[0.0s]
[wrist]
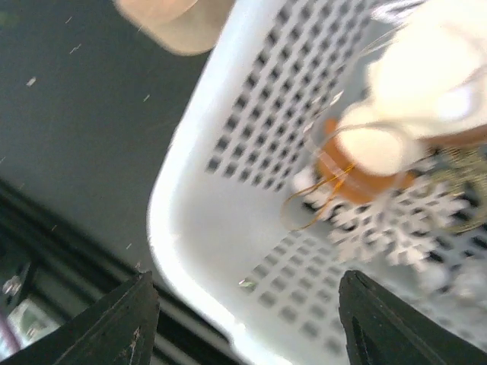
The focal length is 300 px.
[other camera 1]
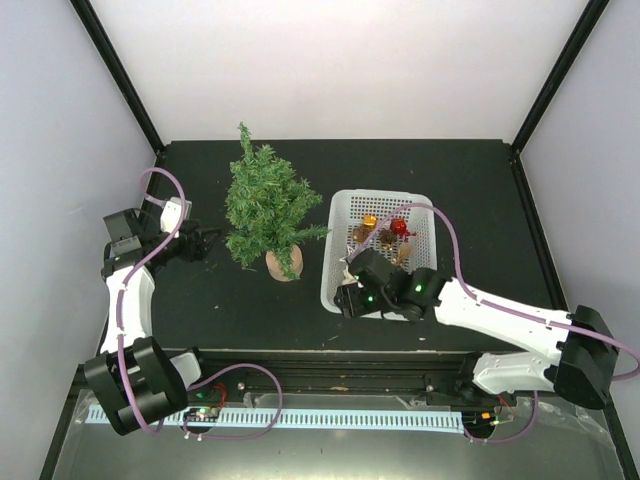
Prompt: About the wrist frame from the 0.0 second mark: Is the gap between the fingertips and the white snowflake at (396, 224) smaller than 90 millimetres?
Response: No.

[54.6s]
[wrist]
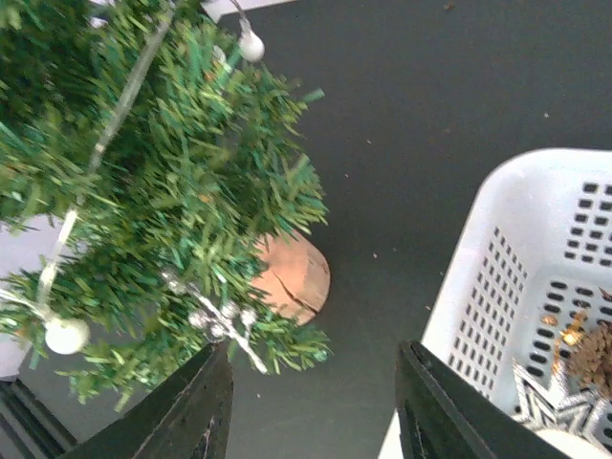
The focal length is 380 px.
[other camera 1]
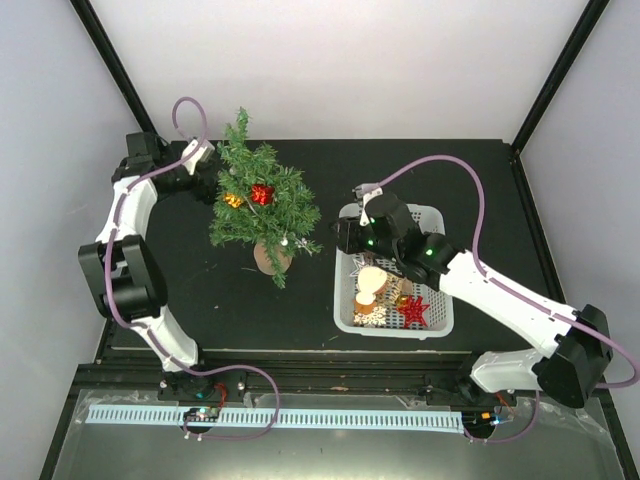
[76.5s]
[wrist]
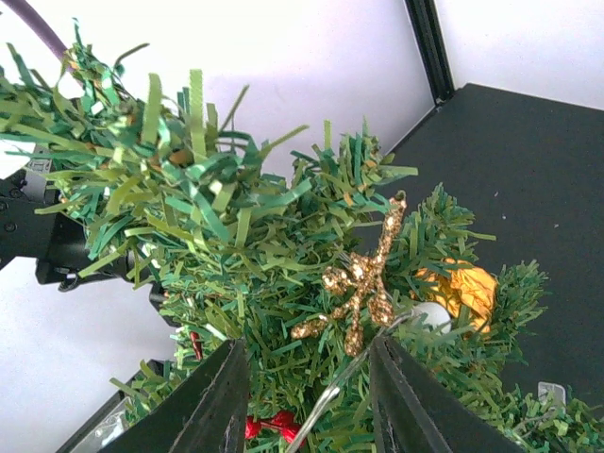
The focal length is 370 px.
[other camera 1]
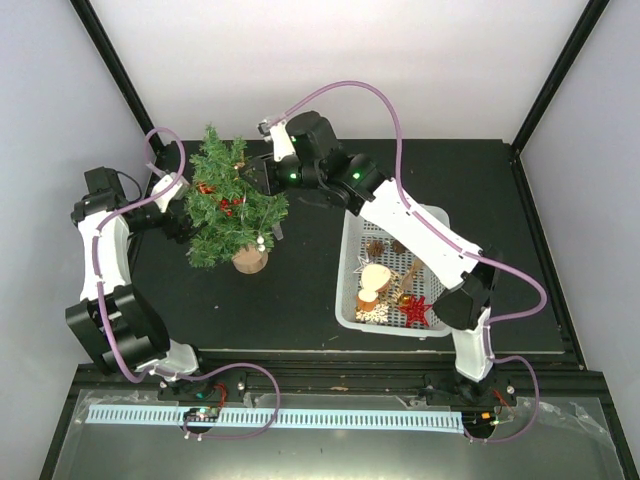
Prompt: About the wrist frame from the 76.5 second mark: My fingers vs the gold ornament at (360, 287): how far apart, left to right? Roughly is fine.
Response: Right 16 millimetres.

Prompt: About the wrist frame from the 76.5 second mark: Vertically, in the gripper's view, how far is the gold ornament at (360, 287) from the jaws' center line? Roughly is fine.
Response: Up 5 millimetres.

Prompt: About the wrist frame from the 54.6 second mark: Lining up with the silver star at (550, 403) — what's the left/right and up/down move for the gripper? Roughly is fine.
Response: Right 158 millimetres; down 136 millimetres.

